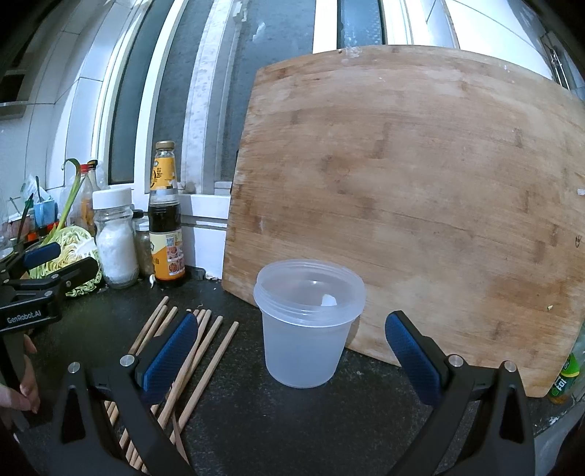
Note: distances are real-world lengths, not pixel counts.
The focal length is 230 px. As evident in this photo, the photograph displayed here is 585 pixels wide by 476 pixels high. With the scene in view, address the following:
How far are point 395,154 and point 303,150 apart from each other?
0.371 feet

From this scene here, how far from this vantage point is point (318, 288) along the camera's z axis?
22.4cm

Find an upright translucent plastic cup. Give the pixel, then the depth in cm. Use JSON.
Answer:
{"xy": [309, 322], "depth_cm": 15.1}

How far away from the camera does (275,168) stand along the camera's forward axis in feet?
0.933

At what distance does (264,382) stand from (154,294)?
244 millimetres

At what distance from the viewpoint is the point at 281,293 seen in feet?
0.693

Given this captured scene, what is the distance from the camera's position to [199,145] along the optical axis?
0.366m

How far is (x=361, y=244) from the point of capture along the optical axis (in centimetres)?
22.7

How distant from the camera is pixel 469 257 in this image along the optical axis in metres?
0.163

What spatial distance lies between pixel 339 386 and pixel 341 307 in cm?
10.2

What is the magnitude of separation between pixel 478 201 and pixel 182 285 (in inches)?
17.28

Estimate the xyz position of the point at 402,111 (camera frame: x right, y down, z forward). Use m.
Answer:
(0.118, -0.145, 0.187)

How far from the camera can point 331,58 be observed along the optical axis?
22.2 centimetres

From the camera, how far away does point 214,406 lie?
0.154m

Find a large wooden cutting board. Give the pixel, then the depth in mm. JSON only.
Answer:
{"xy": [413, 198], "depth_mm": 193}

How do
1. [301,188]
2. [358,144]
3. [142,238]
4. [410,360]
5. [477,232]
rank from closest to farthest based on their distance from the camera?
[410,360], [477,232], [358,144], [301,188], [142,238]

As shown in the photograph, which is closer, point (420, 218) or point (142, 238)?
point (420, 218)

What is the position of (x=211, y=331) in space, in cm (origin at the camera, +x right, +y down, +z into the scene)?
(-10.0, 10.4, 25.1)

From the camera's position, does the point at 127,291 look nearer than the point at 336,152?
No
